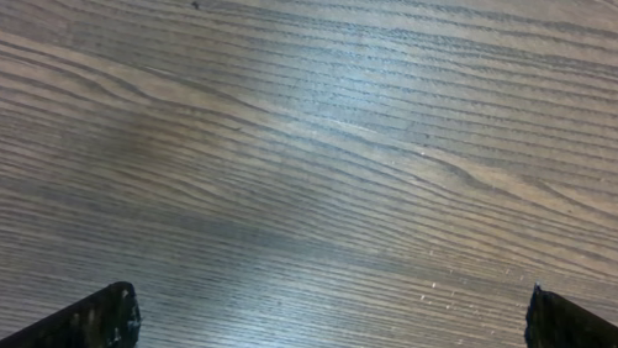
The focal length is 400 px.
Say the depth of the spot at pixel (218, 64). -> about 8.6 inches
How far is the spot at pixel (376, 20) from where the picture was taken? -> about 8.8 inches
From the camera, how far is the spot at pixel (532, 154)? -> about 9.9 inches
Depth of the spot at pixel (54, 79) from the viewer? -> about 8.3 inches
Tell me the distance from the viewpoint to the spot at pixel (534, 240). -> about 10.3 inches
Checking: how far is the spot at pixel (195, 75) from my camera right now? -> about 8.6 inches
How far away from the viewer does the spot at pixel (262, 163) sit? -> about 9.1 inches
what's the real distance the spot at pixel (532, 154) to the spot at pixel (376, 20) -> about 5.3 inches
